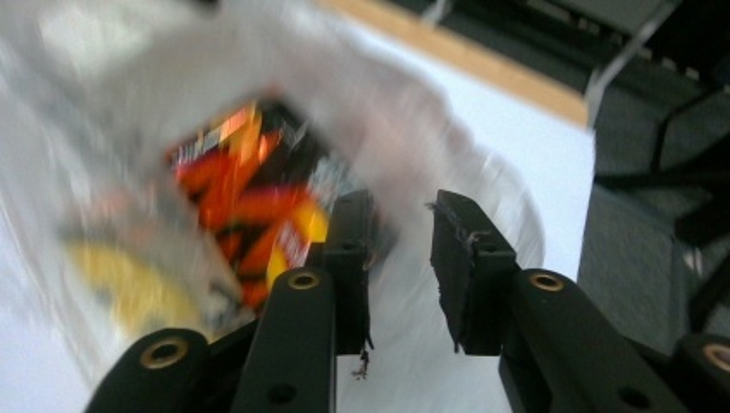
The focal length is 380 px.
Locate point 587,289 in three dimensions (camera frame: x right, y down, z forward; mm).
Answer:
(620, 233, 1032)

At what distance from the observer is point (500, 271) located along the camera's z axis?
0.074m

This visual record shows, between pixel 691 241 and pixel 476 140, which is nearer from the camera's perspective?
pixel 476 140

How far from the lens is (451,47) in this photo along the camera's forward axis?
0.459 meters

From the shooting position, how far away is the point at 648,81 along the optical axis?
5.508 feet

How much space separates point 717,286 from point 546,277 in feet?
4.290

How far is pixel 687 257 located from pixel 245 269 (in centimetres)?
143.6

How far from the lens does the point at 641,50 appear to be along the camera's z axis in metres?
1.777

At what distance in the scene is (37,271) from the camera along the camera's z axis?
8.36 inches

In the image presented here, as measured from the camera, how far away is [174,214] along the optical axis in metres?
0.198

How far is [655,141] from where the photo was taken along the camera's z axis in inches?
56.97

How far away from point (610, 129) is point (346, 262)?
1.688 metres

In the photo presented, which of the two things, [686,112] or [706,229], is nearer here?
[706,229]

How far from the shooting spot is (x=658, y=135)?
58.05 inches

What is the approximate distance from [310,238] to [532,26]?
78.03 inches

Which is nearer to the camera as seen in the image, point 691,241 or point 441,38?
point 441,38

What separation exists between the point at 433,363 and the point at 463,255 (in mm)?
178

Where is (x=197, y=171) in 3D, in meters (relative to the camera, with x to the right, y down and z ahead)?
(-0.089, -0.019, 0.199)

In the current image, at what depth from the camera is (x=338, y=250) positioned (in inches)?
3.01

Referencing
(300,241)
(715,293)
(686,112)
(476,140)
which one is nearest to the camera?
(300,241)

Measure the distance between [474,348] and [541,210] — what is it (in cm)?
26.9

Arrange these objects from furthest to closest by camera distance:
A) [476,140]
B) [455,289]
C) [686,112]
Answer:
[686,112] > [476,140] > [455,289]

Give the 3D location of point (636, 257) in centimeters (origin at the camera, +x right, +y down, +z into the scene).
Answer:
(82.0, 15.5, 112.1)
